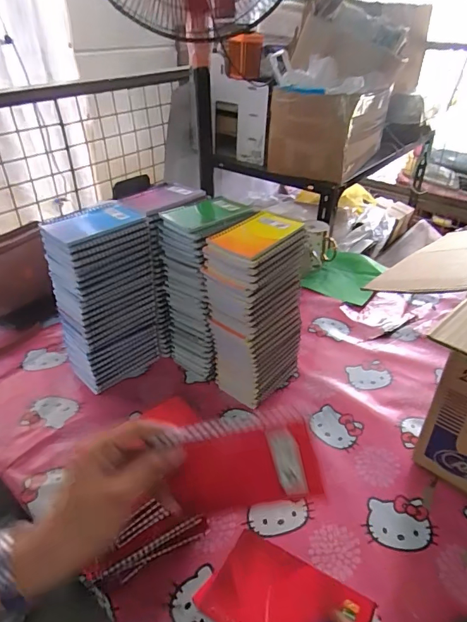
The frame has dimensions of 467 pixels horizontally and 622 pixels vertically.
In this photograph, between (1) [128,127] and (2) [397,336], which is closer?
(2) [397,336]

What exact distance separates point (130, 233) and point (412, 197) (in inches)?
59.00

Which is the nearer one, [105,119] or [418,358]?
[418,358]

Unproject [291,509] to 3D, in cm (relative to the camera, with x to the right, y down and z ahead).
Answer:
(7.7, 26.4, 56.7)

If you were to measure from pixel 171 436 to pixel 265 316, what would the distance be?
12.18 inches

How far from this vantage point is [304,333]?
87.1cm

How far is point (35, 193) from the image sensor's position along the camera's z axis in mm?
1049

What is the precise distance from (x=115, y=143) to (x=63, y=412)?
2.574 ft

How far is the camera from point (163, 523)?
1.594 feet

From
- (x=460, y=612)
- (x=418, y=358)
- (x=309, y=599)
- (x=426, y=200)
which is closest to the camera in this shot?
(x=309, y=599)

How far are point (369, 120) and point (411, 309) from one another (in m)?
0.559

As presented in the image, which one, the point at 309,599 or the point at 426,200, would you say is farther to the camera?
the point at 426,200

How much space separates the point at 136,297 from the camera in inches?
28.35

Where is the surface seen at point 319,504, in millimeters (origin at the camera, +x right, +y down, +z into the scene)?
(116, 260, 572)

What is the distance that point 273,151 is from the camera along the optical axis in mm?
1189

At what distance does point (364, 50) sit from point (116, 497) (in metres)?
1.164

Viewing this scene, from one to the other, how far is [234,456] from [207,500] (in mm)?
48

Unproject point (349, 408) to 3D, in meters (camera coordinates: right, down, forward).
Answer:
(0.194, 0.163, 0.706)

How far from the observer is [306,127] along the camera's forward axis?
1078 millimetres

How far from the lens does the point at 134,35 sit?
2.375 m

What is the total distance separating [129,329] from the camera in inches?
29.13

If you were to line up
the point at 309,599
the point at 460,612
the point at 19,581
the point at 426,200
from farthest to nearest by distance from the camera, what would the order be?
the point at 426,200 → the point at 460,612 → the point at 309,599 → the point at 19,581

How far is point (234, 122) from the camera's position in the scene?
49.27 inches
